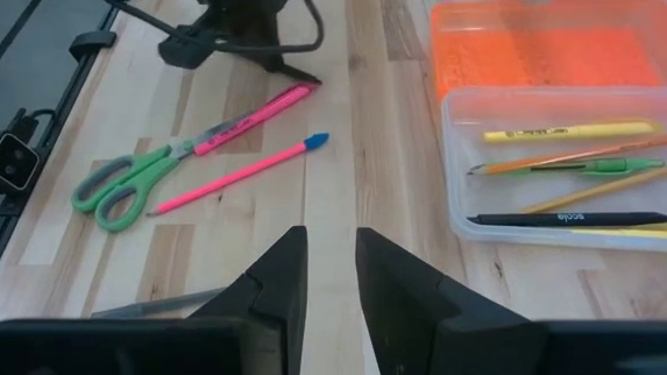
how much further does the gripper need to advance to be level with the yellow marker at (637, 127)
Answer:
About 8 inches, forward only.
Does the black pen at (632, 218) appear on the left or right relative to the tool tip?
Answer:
I'm going with right.
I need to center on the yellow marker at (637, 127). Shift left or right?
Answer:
I'm going with right.
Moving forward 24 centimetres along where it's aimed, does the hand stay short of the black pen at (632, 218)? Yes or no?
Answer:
No
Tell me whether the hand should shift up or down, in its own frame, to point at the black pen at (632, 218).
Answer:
Move down.
